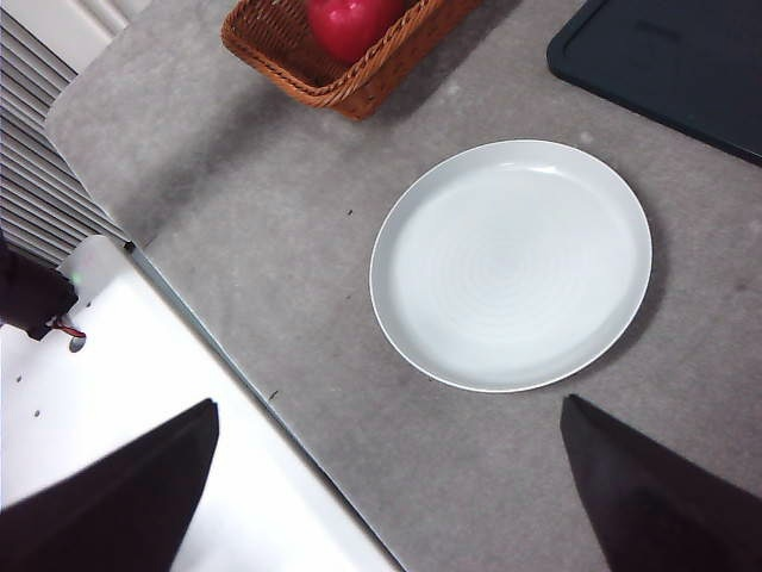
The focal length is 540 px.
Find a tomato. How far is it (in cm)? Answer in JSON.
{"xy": [353, 22], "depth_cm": 44.9}
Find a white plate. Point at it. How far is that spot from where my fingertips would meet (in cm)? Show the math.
Where the fingertips would meet: at (394, 413), depth: about 12.3 cm
White plate: at (512, 263), depth: about 37.0 cm
Ahead = object depth - fingertip depth = 37.0 - 12.3 = 24.7 cm
Right of the fingertips: about 8.3 cm
Down from the fingertips: about -4.4 cm
Distance = sqrt(ahead^2 + right^2 + down^2) = sqrt(24.7^2 + 8.3^2 + (-4.4)^2) = 26.4 cm
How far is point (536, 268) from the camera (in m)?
0.36
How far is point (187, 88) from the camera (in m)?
0.60
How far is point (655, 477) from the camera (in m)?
0.09
